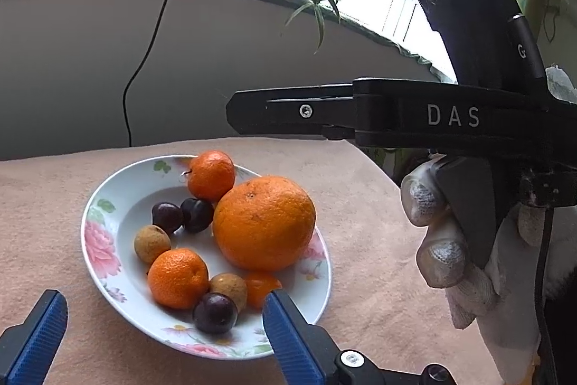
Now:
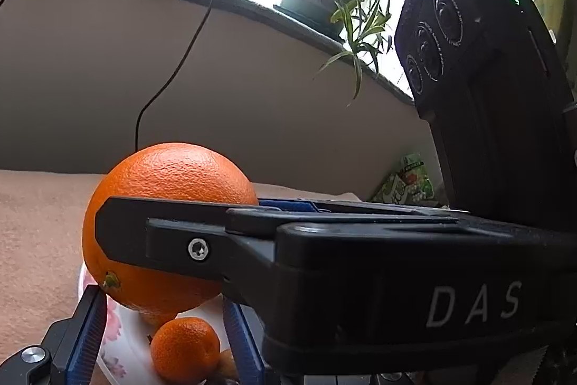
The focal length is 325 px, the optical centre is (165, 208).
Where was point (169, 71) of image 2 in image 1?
[144, 50]
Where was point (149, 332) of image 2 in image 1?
[146, 267]
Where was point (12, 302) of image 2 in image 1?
[29, 263]
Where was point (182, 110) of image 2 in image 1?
[164, 83]
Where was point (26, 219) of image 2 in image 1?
[34, 195]
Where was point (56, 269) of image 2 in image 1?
[63, 231]
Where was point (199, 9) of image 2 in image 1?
out of view
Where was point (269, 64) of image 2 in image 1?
[238, 28]
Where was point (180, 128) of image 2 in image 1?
[165, 100]
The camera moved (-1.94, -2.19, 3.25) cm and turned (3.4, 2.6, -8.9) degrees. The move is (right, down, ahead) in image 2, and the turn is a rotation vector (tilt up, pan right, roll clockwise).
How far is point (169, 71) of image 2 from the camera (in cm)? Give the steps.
Same point in image 1: (144, 50)
Lens distortion: too large to triangulate
Estimated depth ≈ 37.8 cm
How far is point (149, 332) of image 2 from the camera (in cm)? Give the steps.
Same point in image 1: (146, 267)
Lens distortion: too large to triangulate
Estimated depth ≈ 18.3 cm
